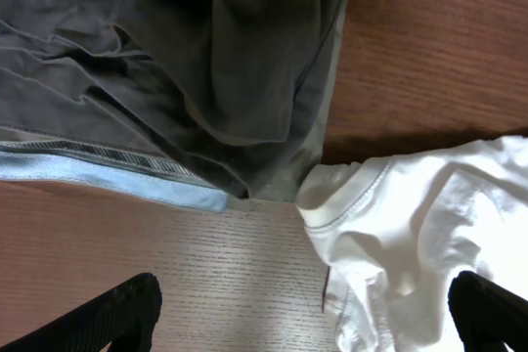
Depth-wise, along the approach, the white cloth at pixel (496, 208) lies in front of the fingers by 4 in.
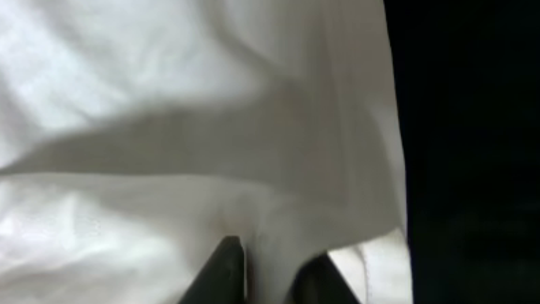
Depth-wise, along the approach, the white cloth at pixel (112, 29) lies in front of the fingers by 4 in.
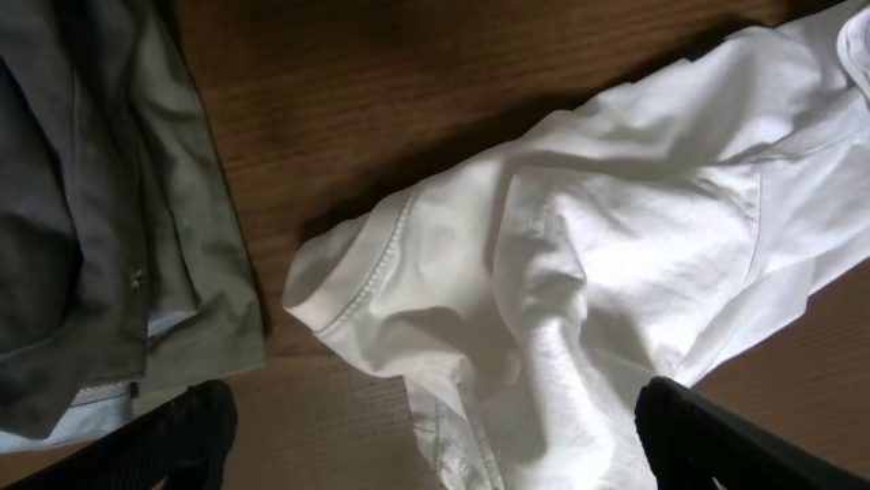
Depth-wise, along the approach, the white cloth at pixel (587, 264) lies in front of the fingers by 3 in.
